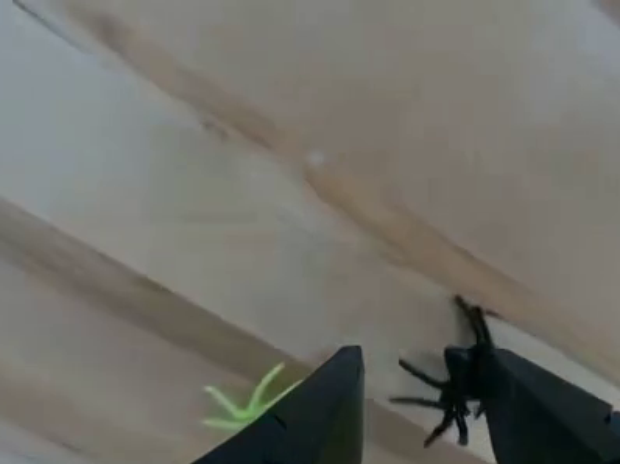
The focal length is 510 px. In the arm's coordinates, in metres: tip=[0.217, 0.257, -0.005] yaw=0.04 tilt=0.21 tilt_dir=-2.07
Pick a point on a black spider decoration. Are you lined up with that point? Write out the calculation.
Black spider decoration: at (447, 399)
Spot straight below the gripper: (434, 355)
Gap right in the image: about 0.003 m
Gap up in the image: about -0.013 m
Image right, in the arm's axes = (cos(yaw), sin(yaw)) = (cos(0.04), sin(0.04)) = (0.999, 0.040)
Image up, in the arm's axes = (-sin(yaw), cos(yaw)) = (-0.040, 0.999)
Move = gap right * image right + gap up * image up = 0.003 * (0.999, 0.040) + (-0.013) * (-0.040, 0.999) = (0.004, -0.013) m
Target = tip + move = (0.217, 0.257) + (0.004, -0.013) = (0.221, 0.244) m
Distance to move = sqrt(0.004^2 + (-0.013)^2) = 0.014 m
Lined up (within 0.02 m)? 0.014 < 0.02, so yes
